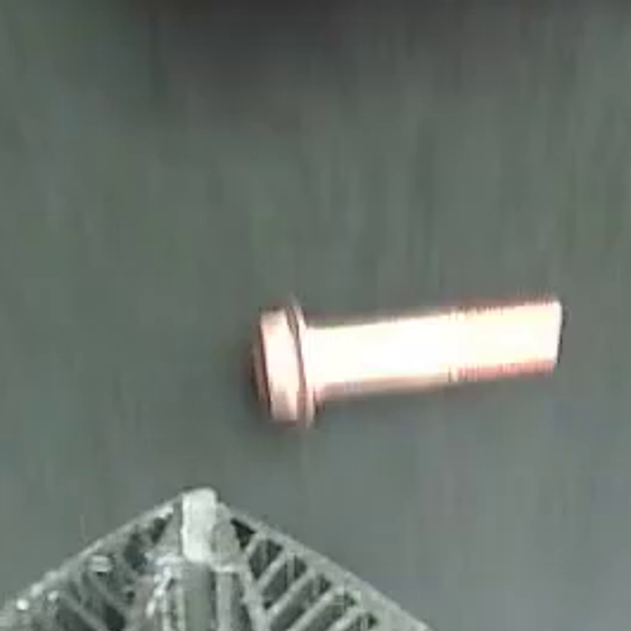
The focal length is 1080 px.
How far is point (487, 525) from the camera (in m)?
0.253
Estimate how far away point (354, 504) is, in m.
0.244
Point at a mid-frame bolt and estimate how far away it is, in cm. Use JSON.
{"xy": [409, 354], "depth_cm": 23.4}
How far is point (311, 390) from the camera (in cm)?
22.9
